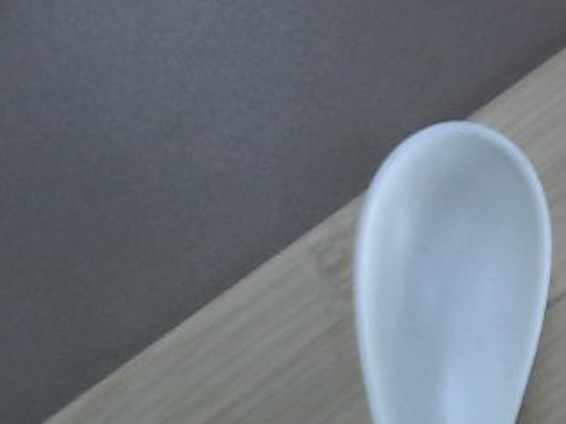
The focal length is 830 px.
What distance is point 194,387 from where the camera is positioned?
6.53 inches

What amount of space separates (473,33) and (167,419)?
4.45 inches

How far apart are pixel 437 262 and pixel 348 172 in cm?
3.9

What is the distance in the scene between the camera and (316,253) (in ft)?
0.562

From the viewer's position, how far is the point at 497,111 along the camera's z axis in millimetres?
177

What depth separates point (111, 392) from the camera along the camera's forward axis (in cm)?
16.7

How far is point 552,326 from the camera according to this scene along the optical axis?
0.164m

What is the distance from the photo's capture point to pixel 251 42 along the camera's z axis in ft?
0.662

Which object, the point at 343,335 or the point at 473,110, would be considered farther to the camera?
the point at 473,110

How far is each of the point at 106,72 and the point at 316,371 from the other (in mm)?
89

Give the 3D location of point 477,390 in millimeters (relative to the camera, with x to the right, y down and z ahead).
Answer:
(38, 35, 156)

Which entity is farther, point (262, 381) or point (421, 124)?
point (421, 124)

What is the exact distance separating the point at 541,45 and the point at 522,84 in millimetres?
22

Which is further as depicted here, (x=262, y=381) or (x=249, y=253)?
(x=249, y=253)

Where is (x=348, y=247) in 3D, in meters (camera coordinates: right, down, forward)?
(0.014, 0.007, 0.171)

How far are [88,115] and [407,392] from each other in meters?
0.101

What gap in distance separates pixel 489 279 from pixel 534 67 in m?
0.060

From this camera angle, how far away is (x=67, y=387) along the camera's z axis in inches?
7.20

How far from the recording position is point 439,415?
6.03 inches

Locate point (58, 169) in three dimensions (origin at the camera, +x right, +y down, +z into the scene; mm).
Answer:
(-52, -10, 197)

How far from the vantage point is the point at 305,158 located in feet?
0.632
